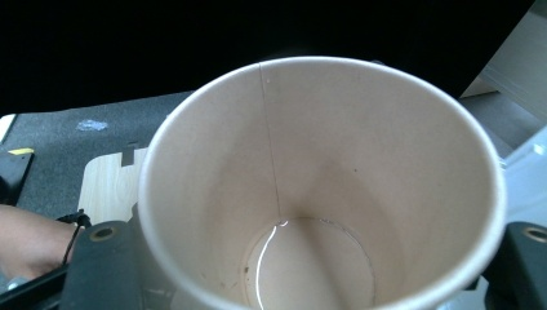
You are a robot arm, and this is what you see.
Let me know how far beyond the spot at pixel (106, 199) the spot at pixel (480, 111) sits along the viewing direction. No need to be exact.
=> 4 feet.
Let me know how far beyond the spot at pixel (461, 44) the spot at pixel (201, 75) sits along the viewing direction. No need to be exact.
=> 1 foot.
camera to the spot at pixel (454, 54) distance pls
No need to be exact.
=> 4 feet.
Give the depth of the spot at pixel (106, 142) relative to the camera. No need to be exact.
=> 5 feet.
How much distance separates the camera from the spot at pixel (512, 131)? No need to be exact.
=> 5 feet.
